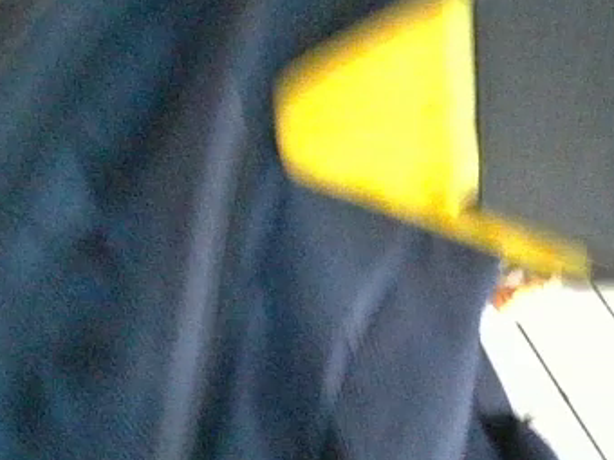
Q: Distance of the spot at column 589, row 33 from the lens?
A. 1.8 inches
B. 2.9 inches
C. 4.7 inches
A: C.
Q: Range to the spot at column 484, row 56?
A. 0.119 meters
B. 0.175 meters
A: A.
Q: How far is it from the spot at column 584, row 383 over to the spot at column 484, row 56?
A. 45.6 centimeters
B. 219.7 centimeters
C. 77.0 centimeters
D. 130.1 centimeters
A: A.
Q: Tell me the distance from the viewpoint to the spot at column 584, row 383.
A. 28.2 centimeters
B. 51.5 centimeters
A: B.
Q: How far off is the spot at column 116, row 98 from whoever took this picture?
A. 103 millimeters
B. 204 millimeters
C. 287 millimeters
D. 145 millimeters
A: D.
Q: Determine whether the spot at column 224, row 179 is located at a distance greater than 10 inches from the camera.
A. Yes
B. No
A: B.
